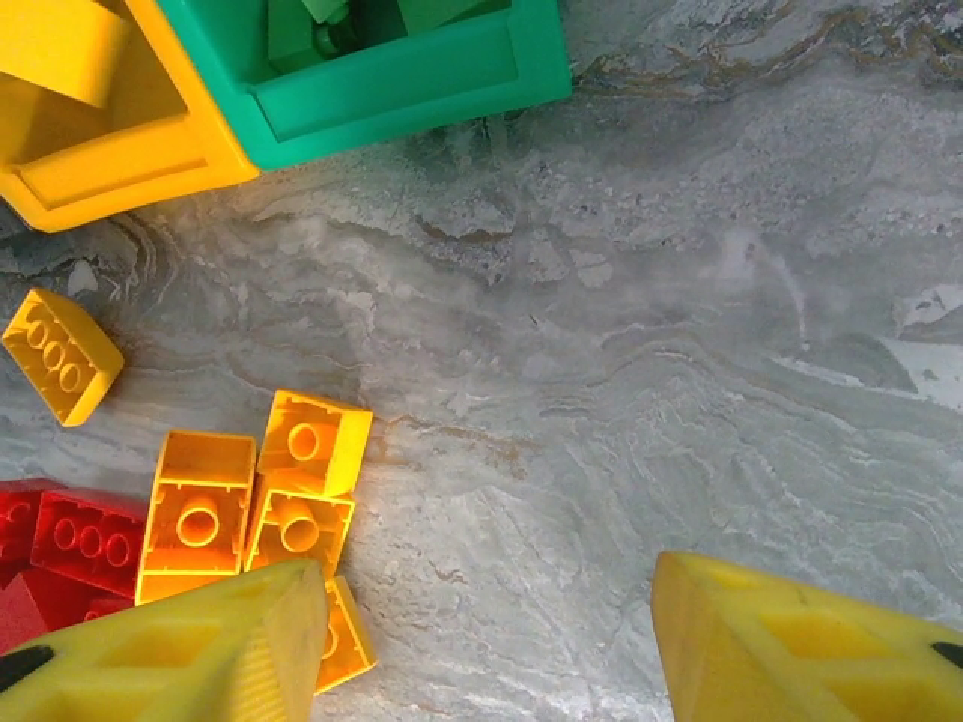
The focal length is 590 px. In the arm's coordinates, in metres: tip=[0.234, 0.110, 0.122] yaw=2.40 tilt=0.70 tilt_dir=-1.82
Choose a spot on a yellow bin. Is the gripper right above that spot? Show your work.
Yellow bin: pixel (82, 161)
Going straight down, the gripper lands at: (609, 516)
Gap right in the image ≈ -0.193 m
Gap up in the image ≈ 0.140 m
Image right, in the arm's axes = (cos(yaw), sin(yaw)) = (cos(2.40), sin(2.40)) = (-0.737, 0.675)
Image up, in the arm's axes = (-sin(yaw), cos(yaw)) = (-0.675, -0.737)
Move = gap right × image right + gap up × image up = -0.193 × (-0.737, 0.675) + 0.140 × (-0.675, -0.737) = (0.048, -0.233) m
Target = tip + move = (0.234, 0.110) + (0.048, -0.233) = (0.282, -0.123) m
Distance to move = √(0.048² + (-0.233)²) = 0.238 m
Lined up (within 0.02 m)? 0.238 ≥ 0.02, so no
